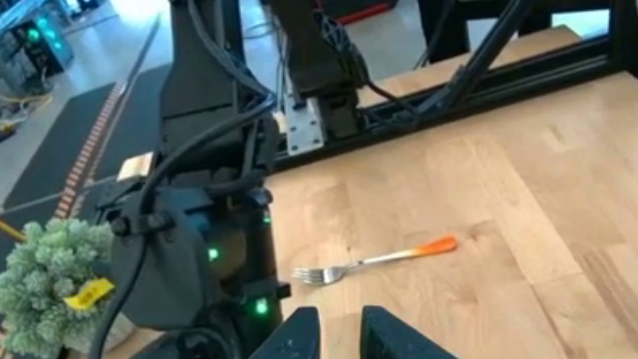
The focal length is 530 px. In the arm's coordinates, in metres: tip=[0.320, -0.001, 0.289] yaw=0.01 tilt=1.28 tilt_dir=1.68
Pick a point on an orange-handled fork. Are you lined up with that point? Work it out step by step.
Orange-handled fork: at (325, 275)
Going straight down, the gripper lands: below the image
Offset right in the image ~ -0.063 m
Offset up in the image ~ 0.340 m
Image right, in the arm's axes = (cos(yaw), sin(yaw)) = (cos(0.01), sin(0.01)) = (1.000, 0.010)
Image up, in the arm's axes = (-sin(yaw), cos(yaw)) = (-0.010, 1.000)
Move = offset right * image right + offset up * image up = -0.063 * (1.000, 0.010) + 0.340 * (-0.010, 1.000) = (-0.066, 0.339) m
Target = tip + move = (0.320, -0.001) + (-0.066, 0.339) = (0.254, 0.338) m
Length of the move = sqrt((-0.066)**2 + 0.339**2) = 0.345 m
Lined up (within 0.02 m)? 0.345 >= 0.02, so no
